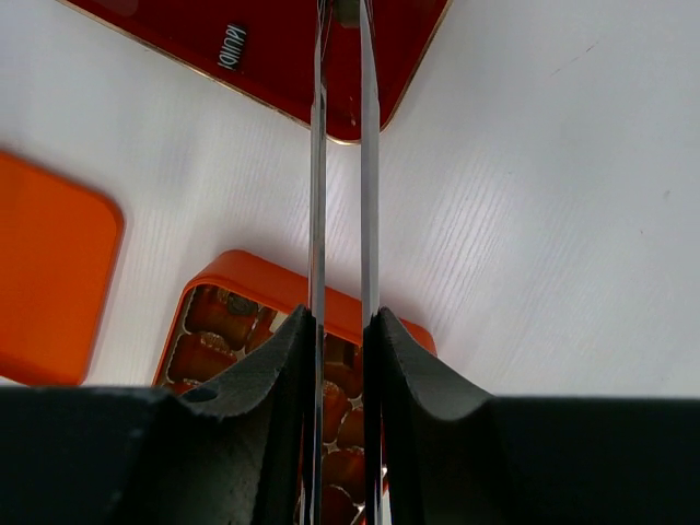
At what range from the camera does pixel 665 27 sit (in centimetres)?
25.5

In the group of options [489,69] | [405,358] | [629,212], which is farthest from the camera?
[629,212]

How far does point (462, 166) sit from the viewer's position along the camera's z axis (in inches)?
11.33

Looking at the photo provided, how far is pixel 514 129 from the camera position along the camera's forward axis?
0.913ft

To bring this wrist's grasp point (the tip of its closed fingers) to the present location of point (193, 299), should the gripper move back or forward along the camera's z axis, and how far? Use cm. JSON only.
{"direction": "forward", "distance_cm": 12.4}

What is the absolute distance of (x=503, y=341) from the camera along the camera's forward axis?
1.079 ft

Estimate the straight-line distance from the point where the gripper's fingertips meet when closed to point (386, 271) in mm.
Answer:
169

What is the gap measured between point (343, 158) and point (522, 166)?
120mm

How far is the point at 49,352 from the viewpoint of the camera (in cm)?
35.5

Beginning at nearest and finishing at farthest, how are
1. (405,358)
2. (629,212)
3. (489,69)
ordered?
(405,358) < (489,69) < (629,212)

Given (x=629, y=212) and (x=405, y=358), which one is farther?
(x=629, y=212)

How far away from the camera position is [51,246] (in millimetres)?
323

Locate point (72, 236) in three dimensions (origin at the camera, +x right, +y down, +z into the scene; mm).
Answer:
(-210, -19, 319)

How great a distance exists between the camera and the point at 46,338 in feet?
1.15

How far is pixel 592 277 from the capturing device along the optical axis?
0.31 meters

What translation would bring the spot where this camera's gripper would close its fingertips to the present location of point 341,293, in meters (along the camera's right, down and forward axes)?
(-0.005, 0.006, 0.173)

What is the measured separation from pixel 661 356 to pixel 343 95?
1.002 feet

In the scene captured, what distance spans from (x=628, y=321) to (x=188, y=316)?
0.32 metres

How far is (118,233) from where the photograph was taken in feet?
1.02

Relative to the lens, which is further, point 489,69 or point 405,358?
point 489,69

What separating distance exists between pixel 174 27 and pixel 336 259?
0.18m

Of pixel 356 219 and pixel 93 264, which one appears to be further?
pixel 93 264

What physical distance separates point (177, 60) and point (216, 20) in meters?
0.04

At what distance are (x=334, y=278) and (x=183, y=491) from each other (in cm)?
28.2

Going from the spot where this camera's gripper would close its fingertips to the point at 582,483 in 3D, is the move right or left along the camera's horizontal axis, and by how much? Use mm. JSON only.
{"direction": "right", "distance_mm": 19}

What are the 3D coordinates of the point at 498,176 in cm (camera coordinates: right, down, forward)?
(9.9, -5.8, 28.9)

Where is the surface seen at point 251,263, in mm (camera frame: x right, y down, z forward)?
(-71, 1, 303)
